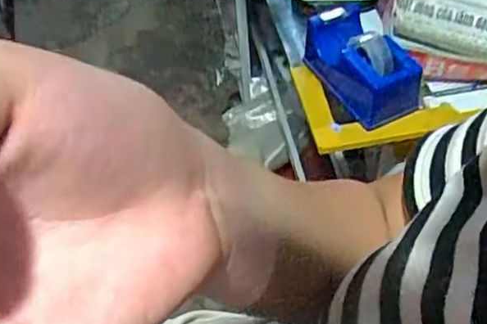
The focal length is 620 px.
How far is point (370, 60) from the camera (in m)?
0.486
